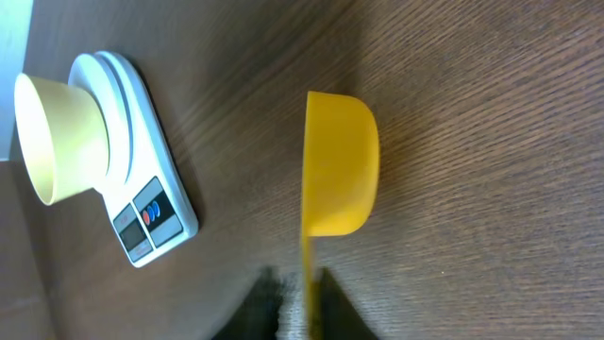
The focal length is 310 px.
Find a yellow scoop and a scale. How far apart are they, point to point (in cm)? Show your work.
Yellow scoop: pixel (341, 171), depth ≈ 11.0 cm
Scale: pixel (147, 204), depth ≈ 29.4 cm
Gap across the image ≈ 16.4 cm
Depth gap = 29.4 - 11.0 = 18.4 cm
Total distance = √(gap across the image² + depth gap²) = √(16.4² + 18.4²) = 24.6 cm
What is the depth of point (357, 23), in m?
0.155
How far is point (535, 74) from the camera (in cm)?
11.3
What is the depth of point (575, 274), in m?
0.114
